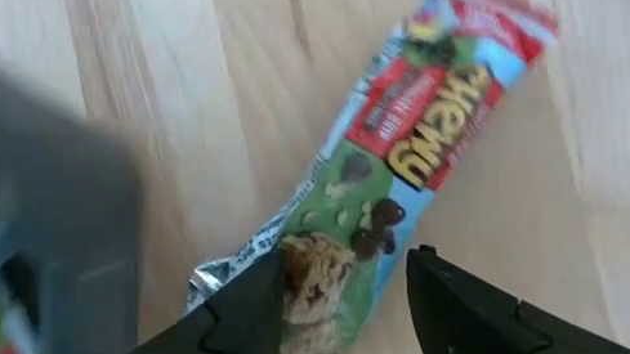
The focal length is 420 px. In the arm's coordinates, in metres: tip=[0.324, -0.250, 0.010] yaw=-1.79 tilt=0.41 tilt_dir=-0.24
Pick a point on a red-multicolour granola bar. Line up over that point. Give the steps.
Red-multicolour granola bar: at (405, 174)
Spot straight below the gripper: (342, 262)
Error right in the picture ≈ 0.015 m
Error up in the picture ≈ 0.023 m
Picture right, in the arm's axes = (cos(yaw), sin(yaw)) = (cos(-1.79), sin(-1.79)) = (-0.217, -0.976)
Picture up, in the arm's axes = (-sin(yaw), cos(yaw)) = (0.976, -0.217)
Move = error right * picture right + error up * picture up = 0.015 * (-0.217, -0.976) + 0.023 * (0.976, -0.217) = (0.019, -0.020) m
Goal = tip + move = (0.324, -0.250) + (0.019, -0.020) = (0.343, -0.270) m
Distance to move = sqrt(0.019^2 + (-0.020)^2) = 0.028 m
Lined up already (within 0.02 m)? 0.028 >= 0.02, so no
